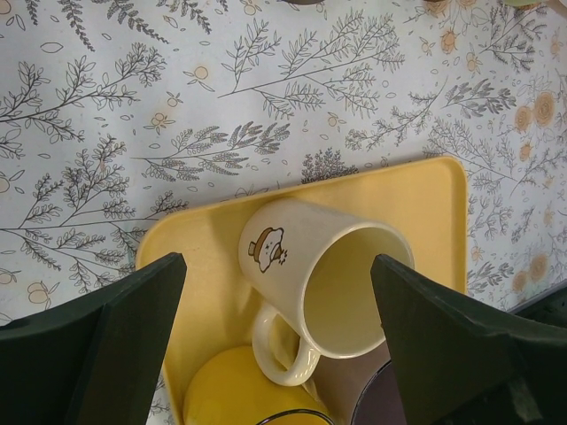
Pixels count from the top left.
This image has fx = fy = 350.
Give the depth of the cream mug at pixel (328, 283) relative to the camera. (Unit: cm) Approximately 26.1 cm
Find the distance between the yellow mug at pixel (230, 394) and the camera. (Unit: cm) Approximately 21.3 cm
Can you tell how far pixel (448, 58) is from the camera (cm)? Approximately 31.8 cm
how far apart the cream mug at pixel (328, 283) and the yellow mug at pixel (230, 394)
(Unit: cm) Approximately 10.2 cm
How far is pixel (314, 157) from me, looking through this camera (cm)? Approximately 27.4 cm
